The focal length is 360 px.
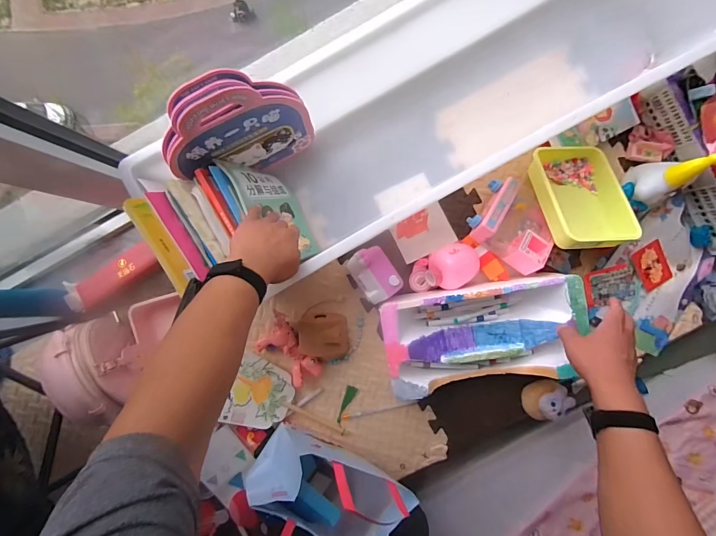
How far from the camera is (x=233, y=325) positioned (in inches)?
14.74

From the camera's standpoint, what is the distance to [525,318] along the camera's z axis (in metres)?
0.66

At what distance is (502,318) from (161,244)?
0.58m

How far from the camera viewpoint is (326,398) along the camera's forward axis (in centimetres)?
73.6

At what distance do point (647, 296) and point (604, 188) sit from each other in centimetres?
23.3

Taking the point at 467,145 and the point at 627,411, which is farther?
the point at 467,145

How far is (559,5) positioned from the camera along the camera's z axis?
736mm

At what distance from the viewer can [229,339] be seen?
1.191 feet

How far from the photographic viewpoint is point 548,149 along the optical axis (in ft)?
2.27

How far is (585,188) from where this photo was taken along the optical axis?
0.70 meters

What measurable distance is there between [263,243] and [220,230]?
12.3cm

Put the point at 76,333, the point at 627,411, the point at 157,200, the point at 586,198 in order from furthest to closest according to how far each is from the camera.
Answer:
the point at 586,198 > the point at 76,333 > the point at 157,200 > the point at 627,411

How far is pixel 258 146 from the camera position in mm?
633

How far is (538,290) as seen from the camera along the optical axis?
0.64m

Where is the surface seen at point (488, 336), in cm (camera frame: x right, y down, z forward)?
(24.3, 12.9, 67.6)

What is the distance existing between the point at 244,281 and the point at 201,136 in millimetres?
265

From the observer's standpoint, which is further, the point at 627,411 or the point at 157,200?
the point at 157,200

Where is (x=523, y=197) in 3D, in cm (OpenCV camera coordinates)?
(32.0, -13.7, 71.4)

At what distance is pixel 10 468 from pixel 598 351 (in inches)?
32.75

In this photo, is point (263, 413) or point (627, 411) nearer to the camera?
point (627, 411)

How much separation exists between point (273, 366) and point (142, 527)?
48.2 centimetres

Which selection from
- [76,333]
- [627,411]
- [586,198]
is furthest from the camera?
[586,198]

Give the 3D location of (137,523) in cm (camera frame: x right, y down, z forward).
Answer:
(-14.4, 16.7, 23.0)
